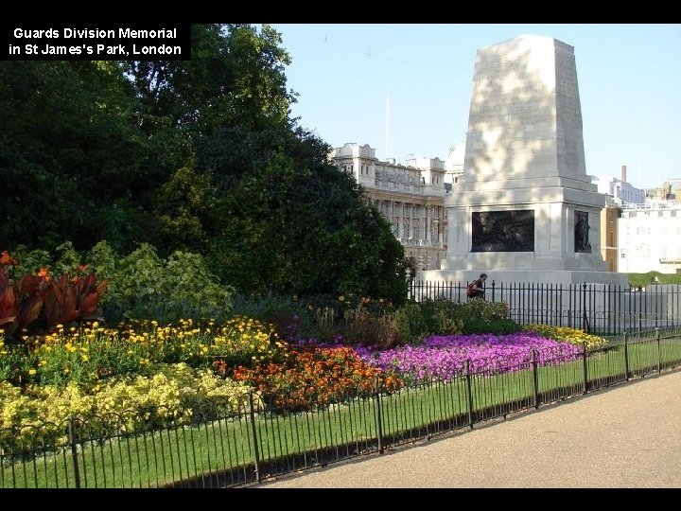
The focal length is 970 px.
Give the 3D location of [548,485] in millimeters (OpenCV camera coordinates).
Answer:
(1945, 2157, 9125)

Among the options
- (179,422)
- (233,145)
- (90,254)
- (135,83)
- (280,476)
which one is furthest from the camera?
(135,83)

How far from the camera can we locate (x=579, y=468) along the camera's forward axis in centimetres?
990

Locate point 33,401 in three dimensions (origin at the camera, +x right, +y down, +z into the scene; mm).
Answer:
(-3604, 1716, 11438)

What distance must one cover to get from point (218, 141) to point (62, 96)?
4204 millimetres

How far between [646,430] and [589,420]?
0.99m

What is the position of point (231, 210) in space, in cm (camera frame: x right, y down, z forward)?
(-255, -105, 2278)

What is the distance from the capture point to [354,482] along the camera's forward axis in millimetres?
9406

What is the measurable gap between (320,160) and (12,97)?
758 centimetres

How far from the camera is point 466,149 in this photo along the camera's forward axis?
32188 mm

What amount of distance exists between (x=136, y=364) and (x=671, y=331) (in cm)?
1538

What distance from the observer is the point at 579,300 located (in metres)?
28.5

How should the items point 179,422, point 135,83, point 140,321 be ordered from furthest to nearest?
1. point 135,83
2. point 140,321
3. point 179,422

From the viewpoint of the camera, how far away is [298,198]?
22625 mm

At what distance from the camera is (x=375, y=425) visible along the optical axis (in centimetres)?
1177

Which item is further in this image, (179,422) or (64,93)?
(64,93)

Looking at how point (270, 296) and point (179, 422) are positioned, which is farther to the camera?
point (270, 296)

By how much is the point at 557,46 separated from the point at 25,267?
18.6 m

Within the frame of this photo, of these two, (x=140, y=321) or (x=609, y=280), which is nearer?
(x=140, y=321)

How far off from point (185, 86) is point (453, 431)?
30.5m

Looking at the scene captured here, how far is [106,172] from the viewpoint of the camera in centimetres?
2317

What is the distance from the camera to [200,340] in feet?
50.9

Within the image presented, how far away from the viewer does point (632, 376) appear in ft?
60.1
